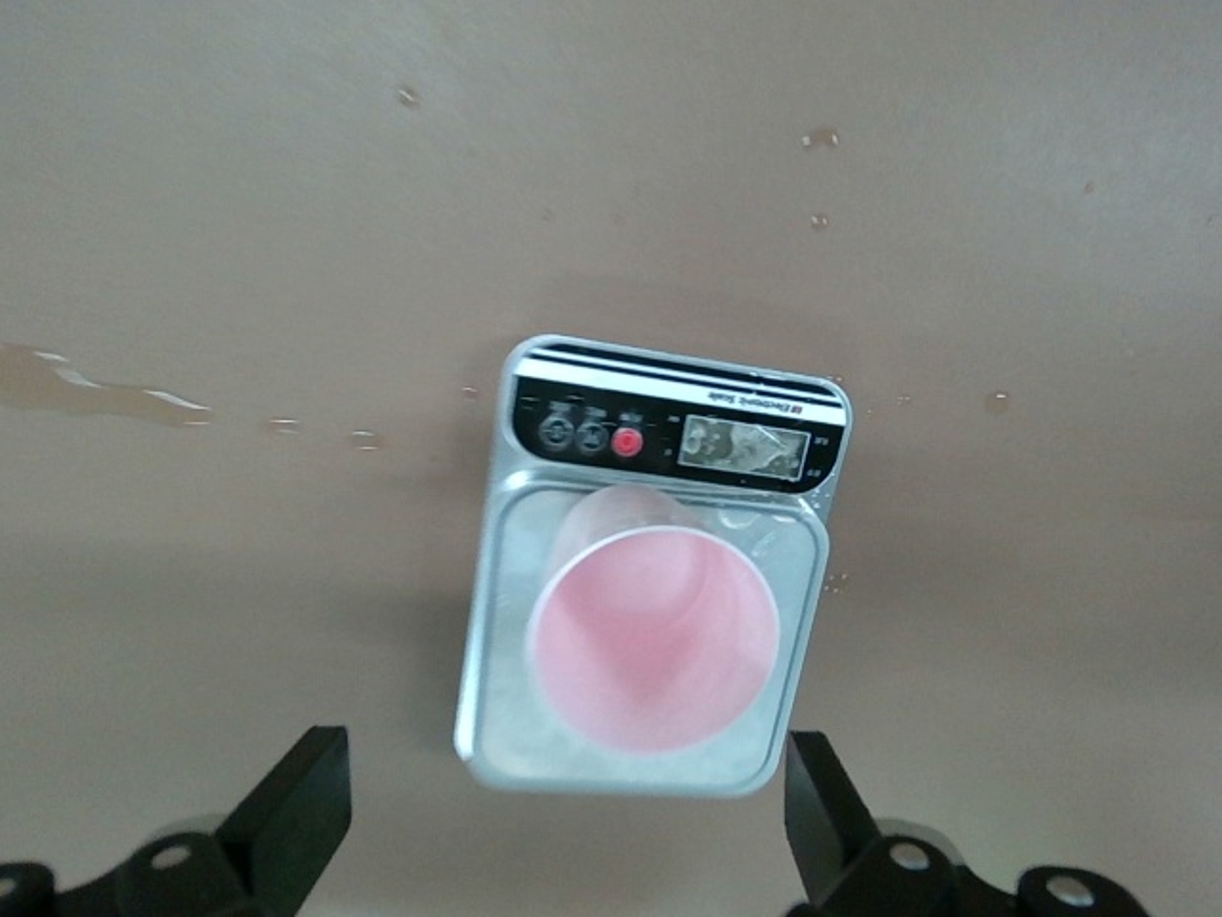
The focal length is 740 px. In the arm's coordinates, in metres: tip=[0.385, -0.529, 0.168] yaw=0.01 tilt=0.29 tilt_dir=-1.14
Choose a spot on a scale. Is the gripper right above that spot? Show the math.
Scale: pixel (718, 457)
Spot straight below the gripper: (554, 571)
Gap right in the picture: about 0.072 m
Gap up in the picture: about 0.012 m
Picture right, in the arm's axes = (cos(yaw), sin(yaw)) = (cos(0.01), sin(0.01)) = (1.000, 0.010)
Picture up, in the arm's axes = (-sin(yaw), cos(yaw)) = (-0.010, 1.000)
Move = gap right * picture right + gap up * picture up = 0.072 * (1.000, 0.010) + 0.012 * (-0.010, 1.000) = (0.072, 0.013) m
New position = tip + move = (0.385, -0.529) + (0.072, 0.013) = (0.457, -0.516) m
Length of the move = sqrt(0.072^2 + 0.013^2) = 0.073 m
Lined up (within 0.02 m)? 0.073 >= 0.02, so no
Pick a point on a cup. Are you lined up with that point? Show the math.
Cup: pixel (655, 629)
Spot straight below the gripper: (554, 571)
Gap right in the picture: about 0.042 m
Gap up in the picture: about -0.059 m
Picture right, in the arm's axes = (cos(yaw), sin(yaw)) = (cos(0.01), sin(0.01)) = (1.000, 0.010)
Picture up, in the arm's axes = (-sin(yaw), cos(yaw)) = (-0.010, 1.000)
Move = gap right * picture right + gap up * picture up = 0.042 * (1.000, 0.010) + (-0.059) * (-0.010, 1.000) = (0.043, -0.059) m
New position = tip + move = (0.385, -0.529) + (0.043, -0.059) = (0.428, -0.588) m
Length of the move = sqrt(0.043^2 + (-0.059)^2) = 0.073 m
Lined up (within 0.02 m)? 0.073 >= 0.02, so no
